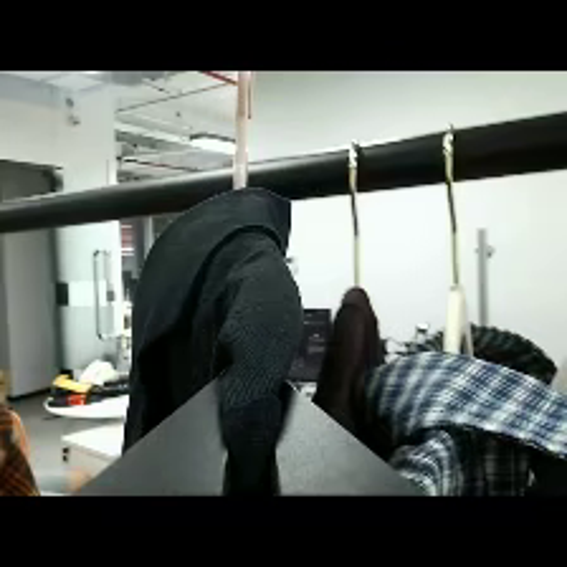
Q1. Can you tell how far the surface at (388,155) is from the camera?
A1. approx. 20.5 inches

Q2. Can you tell how far the surface at (396,160) is from the camera?
A2. approx. 20.3 inches

Q3. Estimate the real-world distance between the surface at (396,160) and the surface at (388,155).
A3. approx. 0.3 inches

